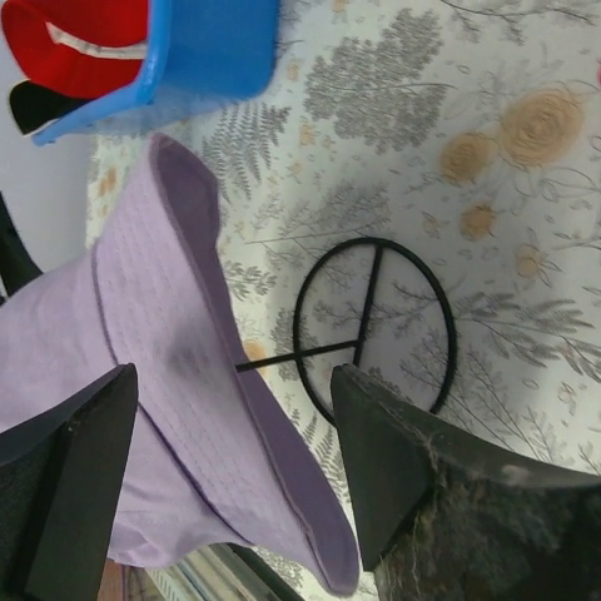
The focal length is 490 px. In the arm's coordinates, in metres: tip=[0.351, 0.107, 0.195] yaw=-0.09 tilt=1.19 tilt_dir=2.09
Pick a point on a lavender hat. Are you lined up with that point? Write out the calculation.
Lavender hat: at (223, 470)
Going straight down, the gripper lands at: (529, 338)
Offset right in the image ≈ -0.020 m
Offset up in the image ≈ -0.039 m
Image right, in the arm's axes = (cos(yaw), sin(yaw)) = (cos(-0.09), sin(-0.09)) = (0.996, -0.090)
Image up, in the arm's axes = (-sin(yaw), cos(yaw)) = (0.090, 0.996)
Move = offset right · image right + offset up · image up = -0.020 · (0.996, -0.090) + (-0.039) · (0.090, 0.996) = (-0.023, -0.037) m
Target = tip + move = (0.351, 0.107) + (-0.023, -0.037) = (0.328, 0.070) m
Length of the move = √((-0.023)² + (-0.037)²) = 0.044 m
Lined up (within 0.02 m)? 0.044 ≥ 0.02, so no
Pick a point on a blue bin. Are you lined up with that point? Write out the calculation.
Blue bin: at (209, 61)
Going straight down, the gripper lands at: (529, 338)
Offset right in the image ≈ -0.197 m
Offset up in the image ≈ 0.202 m
Image right, in the arm's axes = (cos(yaw), sin(yaw)) = (cos(-0.09), sin(-0.09)) = (0.996, -0.090)
Image up, in the arm's axes = (-sin(yaw), cos(yaw)) = (0.090, 0.996)
Move = offset right · image right + offset up · image up = -0.197 · (0.996, -0.090) + 0.202 · (0.090, 0.996) = (-0.178, 0.219) m
Target = tip + move = (0.351, 0.107) + (-0.178, 0.219) = (0.173, 0.326) m
Length of the move = √((-0.178)² + 0.219²) = 0.282 m
Lined up (within 0.02 m)? 0.282 ≥ 0.02, so no
